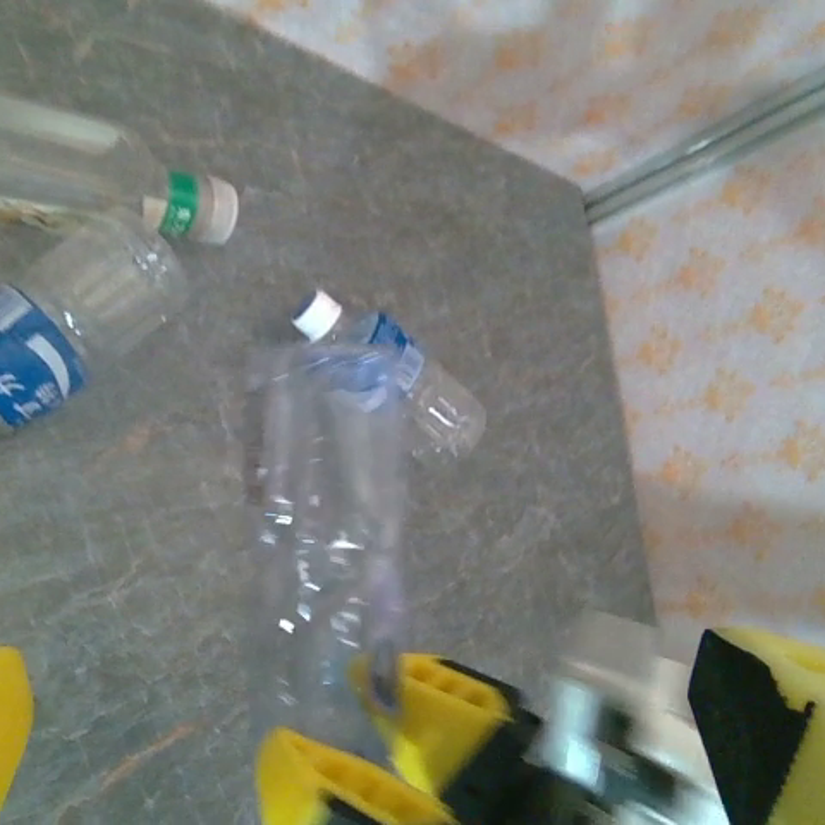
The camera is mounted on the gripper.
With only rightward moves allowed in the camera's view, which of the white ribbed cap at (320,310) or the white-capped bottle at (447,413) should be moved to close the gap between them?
the white ribbed cap
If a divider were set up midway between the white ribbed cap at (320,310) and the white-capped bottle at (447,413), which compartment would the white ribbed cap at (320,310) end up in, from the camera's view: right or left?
left
